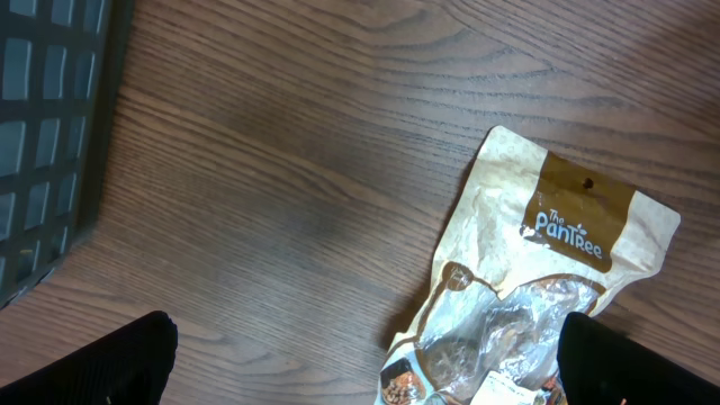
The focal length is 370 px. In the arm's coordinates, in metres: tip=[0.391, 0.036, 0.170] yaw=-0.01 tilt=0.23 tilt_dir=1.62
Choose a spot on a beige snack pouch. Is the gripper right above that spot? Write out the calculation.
Beige snack pouch: at (556, 235)
Spot straight below the gripper: (364, 197)
Gap right in the image ≈ 0.128 m
Gap up in the image ≈ -0.020 m
Image right, in the arm's axes = (cos(yaw), sin(yaw)) = (cos(-0.01), sin(-0.01)) = (1.000, -0.010)
Image up, in the arm's axes = (-sin(yaw), cos(yaw)) = (0.010, 1.000)
Move = gap right × image right + gap up × image up = 0.128 × (1.000, -0.010) + (-0.020) × (0.010, 1.000) = (0.128, -0.021) m
New position = tip + move = (0.391, 0.036) + (0.128, -0.021) = (0.519, 0.015) m
Length of the move = √(0.128² + (-0.021)²) = 0.130 m
Lined up (within 0.02 m)? 0.130 ≥ 0.02, so no
